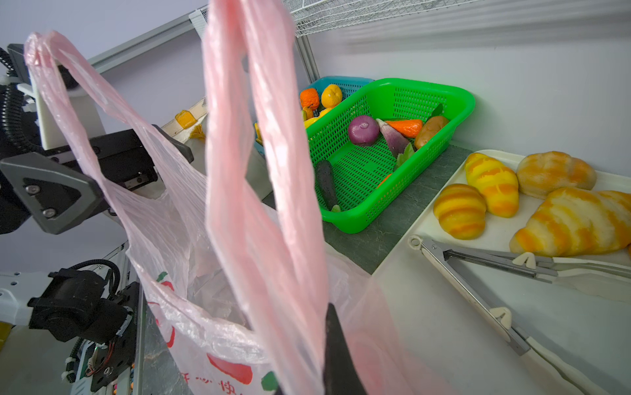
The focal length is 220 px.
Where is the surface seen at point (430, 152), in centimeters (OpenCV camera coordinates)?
(20.1, -6.3, 39.9)

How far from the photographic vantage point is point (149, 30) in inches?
21.28

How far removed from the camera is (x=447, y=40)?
1.345ft

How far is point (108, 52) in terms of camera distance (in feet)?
1.649

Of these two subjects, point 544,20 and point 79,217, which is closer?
point 79,217

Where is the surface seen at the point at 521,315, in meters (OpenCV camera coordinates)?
(0.228, 0.133, 0.250)

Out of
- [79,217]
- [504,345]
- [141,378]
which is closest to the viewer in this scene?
[79,217]

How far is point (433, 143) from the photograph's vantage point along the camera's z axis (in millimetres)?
355

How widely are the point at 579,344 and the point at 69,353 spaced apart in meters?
0.837

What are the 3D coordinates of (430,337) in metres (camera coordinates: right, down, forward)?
(0.134, 0.166, 0.266)

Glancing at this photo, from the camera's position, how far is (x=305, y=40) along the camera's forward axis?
2.411 feet

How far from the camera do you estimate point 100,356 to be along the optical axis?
0.417 m

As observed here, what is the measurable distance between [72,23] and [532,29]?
2.807 ft

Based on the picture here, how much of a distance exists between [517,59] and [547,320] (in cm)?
34.5

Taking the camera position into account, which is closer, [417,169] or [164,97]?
[417,169]

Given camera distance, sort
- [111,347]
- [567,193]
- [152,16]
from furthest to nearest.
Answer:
[152,16] → [111,347] → [567,193]

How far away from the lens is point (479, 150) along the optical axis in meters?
0.458

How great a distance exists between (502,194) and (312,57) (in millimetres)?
685

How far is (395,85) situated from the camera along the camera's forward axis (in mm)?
532

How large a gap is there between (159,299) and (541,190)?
0.465m

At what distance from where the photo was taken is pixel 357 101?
0.552 meters

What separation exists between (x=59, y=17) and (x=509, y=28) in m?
0.846

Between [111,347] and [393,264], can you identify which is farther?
[111,347]
